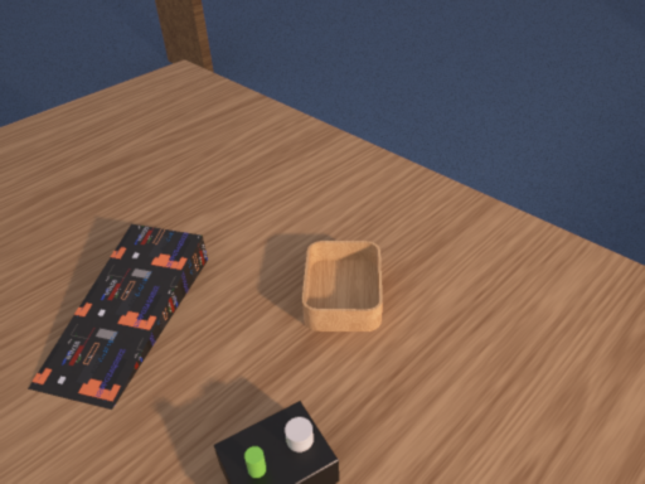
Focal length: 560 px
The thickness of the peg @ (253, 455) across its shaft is 0.5 in.
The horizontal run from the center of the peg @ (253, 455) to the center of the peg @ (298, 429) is 1.4 in.
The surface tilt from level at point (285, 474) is 0°.
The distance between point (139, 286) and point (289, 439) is 9.4 in.
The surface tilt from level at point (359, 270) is 0°.
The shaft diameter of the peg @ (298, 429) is 0.8 in.
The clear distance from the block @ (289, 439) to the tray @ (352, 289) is 3.8 in.
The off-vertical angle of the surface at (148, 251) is 80°.
